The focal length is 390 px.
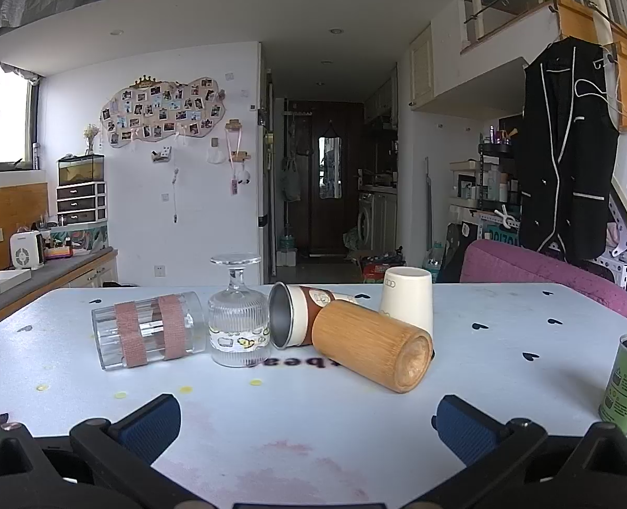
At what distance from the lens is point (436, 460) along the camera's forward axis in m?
0.26

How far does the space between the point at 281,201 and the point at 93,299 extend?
11.987 feet

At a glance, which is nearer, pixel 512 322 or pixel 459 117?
pixel 512 322

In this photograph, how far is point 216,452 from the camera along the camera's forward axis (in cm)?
27.0

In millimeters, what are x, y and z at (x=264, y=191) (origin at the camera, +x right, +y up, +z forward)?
(-358, 464, 2821)

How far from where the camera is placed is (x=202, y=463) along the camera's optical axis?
0.837 feet

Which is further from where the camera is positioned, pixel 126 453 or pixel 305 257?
pixel 305 257

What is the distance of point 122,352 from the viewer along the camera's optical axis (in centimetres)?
37.6

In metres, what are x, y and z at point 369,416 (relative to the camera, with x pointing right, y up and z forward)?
(0.051, -0.145, 0.326)

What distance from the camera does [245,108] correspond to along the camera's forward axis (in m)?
2.46

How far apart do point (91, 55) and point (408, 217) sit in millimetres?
2532

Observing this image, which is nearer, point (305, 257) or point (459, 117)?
point (459, 117)

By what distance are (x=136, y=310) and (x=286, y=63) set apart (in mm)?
2993

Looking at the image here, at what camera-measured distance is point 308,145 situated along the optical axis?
446.7 centimetres

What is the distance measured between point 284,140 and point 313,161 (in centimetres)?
42.7

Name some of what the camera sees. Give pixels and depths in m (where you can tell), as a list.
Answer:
- ribbed stemmed glass [238,321]
- white cup [407,298]: 0.421 m
- pale blue table [492,344]: 0.479 m
- wooden cup [372,345]: 0.387 m
- brown-sleeved metal cup [297,314]: 0.441 m
- purple chair [544,266]: 0.920 m

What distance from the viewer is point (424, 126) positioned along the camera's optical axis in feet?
8.07

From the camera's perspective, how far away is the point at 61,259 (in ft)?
6.84
